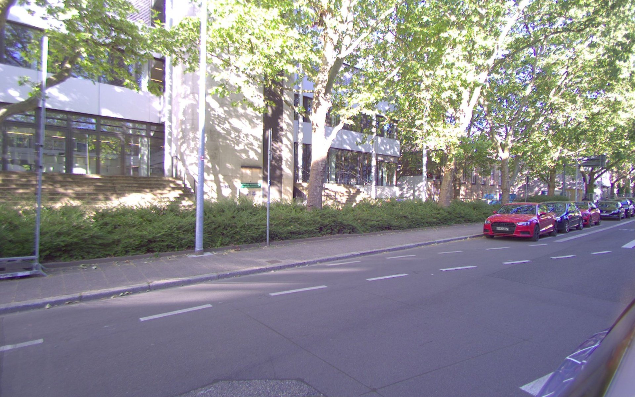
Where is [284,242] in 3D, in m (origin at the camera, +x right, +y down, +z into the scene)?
(-0.86, 1.36, 9.76)

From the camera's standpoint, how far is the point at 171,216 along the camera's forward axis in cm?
846

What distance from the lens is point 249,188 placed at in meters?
18.0

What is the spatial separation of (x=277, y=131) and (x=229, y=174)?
395 centimetres

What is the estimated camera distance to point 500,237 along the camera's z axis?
515 inches

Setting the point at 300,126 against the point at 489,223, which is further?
the point at 300,126

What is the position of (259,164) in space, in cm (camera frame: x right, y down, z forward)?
(-300, -161, 1844)

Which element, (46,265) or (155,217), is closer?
(46,265)

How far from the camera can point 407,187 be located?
4456cm

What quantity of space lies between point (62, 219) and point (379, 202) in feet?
38.8

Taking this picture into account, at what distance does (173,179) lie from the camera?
16217 mm

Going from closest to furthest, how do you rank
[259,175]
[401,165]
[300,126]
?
[259,175]
[300,126]
[401,165]

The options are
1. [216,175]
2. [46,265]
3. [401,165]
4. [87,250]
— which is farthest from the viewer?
[401,165]

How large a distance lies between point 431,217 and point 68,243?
13.4m

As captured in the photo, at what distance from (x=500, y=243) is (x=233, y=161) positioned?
41.7 feet

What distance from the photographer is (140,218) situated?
8.42m

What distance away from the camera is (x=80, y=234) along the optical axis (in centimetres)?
683

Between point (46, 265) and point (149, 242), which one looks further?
point (149, 242)

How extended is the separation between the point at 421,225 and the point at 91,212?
39.8 ft

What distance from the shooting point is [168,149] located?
53.3ft

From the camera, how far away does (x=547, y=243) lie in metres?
10.9

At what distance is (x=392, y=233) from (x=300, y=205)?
12.1 ft

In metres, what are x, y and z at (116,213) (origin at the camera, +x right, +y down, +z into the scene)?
(-4.86, 0.44, 8.10)
